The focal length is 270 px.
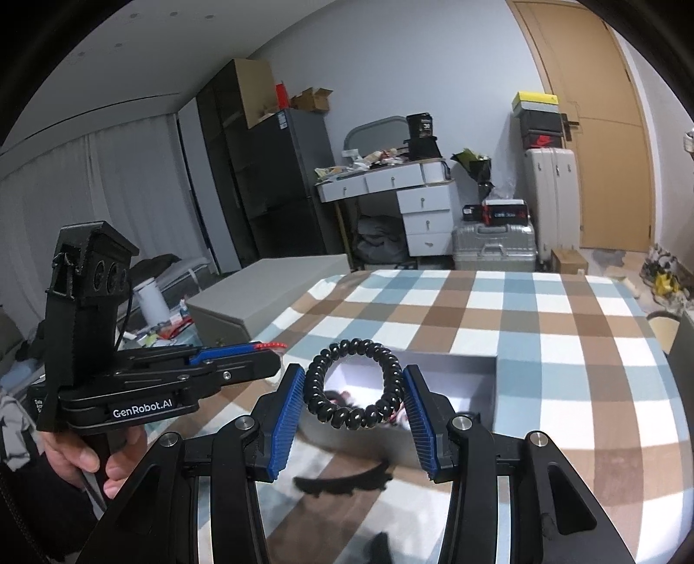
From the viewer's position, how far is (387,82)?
1.581 meters

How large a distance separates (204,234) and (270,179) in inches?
55.96

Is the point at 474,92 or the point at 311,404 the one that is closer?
the point at 311,404

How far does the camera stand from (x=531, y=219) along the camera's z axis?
135.7 centimetres

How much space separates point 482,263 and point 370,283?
953mm

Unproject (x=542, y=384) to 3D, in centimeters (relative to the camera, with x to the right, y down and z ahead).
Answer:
(21.5, 9.5, 24.0)

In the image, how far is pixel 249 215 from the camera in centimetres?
242.5

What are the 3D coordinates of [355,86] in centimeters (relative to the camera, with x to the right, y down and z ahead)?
(0.6, -180.0, 170.9)

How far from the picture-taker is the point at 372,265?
2.030m

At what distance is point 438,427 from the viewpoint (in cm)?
7.7

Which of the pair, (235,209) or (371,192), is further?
(235,209)

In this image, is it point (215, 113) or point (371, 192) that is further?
point (215, 113)

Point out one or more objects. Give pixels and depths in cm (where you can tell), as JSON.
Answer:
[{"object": "black toothed hair comb", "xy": [342, 480], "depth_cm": 20.2}, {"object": "black spiral hair tie", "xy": [353, 384]}]

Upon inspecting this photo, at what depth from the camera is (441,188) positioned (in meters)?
1.474

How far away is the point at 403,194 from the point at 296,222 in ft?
3.077

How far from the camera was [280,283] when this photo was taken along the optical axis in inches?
25.11

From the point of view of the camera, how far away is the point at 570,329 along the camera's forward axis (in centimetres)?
29.8

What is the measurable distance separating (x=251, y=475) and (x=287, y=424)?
0.024 m
